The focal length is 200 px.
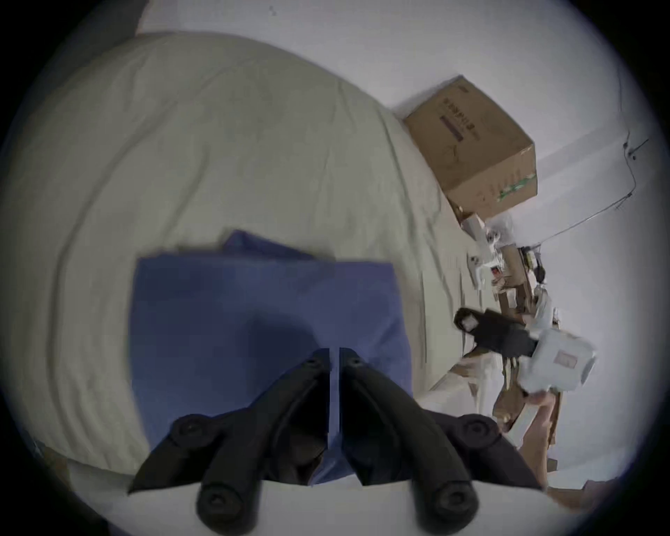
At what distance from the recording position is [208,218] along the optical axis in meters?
0.146

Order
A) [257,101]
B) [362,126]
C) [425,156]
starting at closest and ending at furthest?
[257,101] < [362,126] < [425,156]

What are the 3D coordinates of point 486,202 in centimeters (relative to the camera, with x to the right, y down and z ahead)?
(79.3, -34.8, 81.2)

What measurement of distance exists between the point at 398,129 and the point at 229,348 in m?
0.895

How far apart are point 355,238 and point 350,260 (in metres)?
0.035

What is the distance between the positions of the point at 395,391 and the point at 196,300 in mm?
136

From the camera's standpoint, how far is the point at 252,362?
12.8cm

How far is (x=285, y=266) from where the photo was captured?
0.562 ft

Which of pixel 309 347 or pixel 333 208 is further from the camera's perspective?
pixel 333 208

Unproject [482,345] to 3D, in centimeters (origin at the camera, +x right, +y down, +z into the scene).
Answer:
(19.8, 10.3, 20.7)

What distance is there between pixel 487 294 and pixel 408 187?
608mm

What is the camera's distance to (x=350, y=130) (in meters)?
0.373

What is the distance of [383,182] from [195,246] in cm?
34.4

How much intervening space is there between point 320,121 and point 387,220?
0.232 metres

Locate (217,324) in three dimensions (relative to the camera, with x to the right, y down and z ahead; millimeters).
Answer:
(-84, 40, 123)

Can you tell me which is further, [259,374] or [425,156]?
[425,156]

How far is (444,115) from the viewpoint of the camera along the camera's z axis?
717 millimetres

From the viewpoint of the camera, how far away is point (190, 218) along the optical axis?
0.136 m

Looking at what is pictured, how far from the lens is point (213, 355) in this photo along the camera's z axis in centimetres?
11.4

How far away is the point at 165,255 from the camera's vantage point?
0.368ft

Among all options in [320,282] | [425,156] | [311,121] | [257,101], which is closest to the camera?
[320,282]

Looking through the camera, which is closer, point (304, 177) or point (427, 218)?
point (304, 177)

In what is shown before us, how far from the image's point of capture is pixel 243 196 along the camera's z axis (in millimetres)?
174
